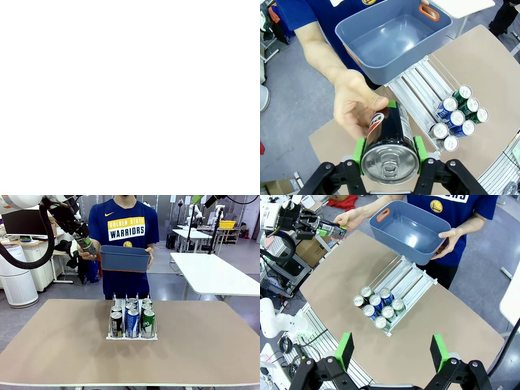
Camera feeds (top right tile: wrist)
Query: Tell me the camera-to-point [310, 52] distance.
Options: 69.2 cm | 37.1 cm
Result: 37.1 cm
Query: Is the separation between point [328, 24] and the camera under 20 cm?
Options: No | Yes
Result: No
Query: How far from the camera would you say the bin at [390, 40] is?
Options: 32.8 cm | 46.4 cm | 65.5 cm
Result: 46.4 cm
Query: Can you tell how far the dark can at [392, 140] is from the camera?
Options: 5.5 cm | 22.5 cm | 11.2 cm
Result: 11.2 cm
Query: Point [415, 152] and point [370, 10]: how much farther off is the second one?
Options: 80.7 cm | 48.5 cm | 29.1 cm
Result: 29.1 cm
